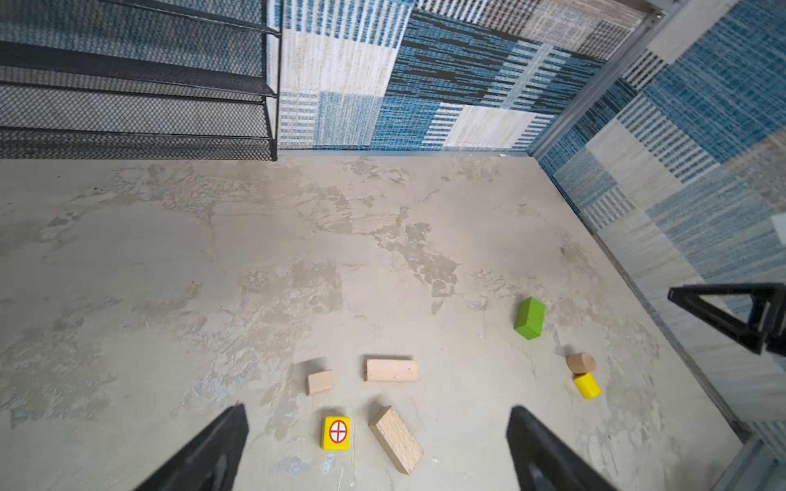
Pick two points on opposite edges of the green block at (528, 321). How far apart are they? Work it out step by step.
Actual size ≈ 7.0 cm
Edges: (526, 338), (533, 297)
Size in pixels = √((533 − 526)² + (338 − 297)²) = 42 px
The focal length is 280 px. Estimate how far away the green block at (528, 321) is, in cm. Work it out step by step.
Depth = focal length × actual size / size in pixels = 280 × 7.0 / 42 = 46.7 cm
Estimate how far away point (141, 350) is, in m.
0.314
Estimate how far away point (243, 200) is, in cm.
45.4
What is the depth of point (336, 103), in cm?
52.9
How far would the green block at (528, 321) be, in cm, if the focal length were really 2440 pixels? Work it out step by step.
Depth = focal length × actual size / size in pixels = 2440 × 7.0 / 42 = 406.7 cm
